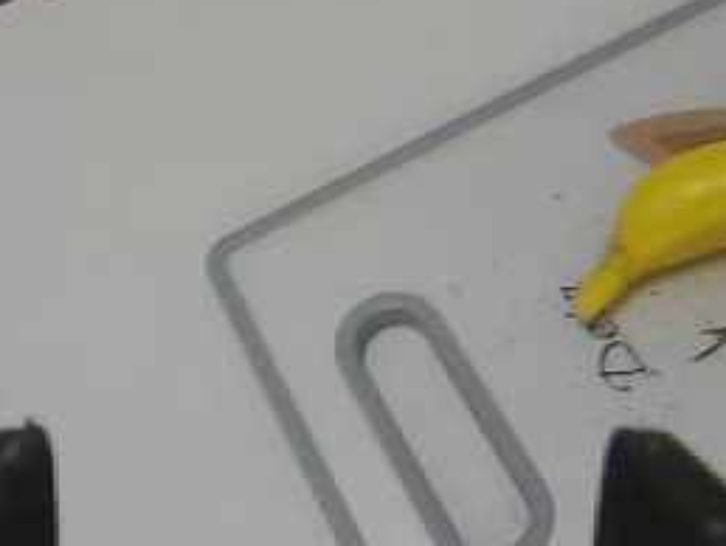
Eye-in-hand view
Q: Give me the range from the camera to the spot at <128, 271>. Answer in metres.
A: 0.542
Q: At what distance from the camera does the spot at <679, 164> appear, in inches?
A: 18.9
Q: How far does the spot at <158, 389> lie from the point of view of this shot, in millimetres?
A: 510
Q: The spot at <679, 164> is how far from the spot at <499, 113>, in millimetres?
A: 87
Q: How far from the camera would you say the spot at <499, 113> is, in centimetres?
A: 54.2
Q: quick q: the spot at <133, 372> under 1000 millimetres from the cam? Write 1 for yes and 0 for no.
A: 1
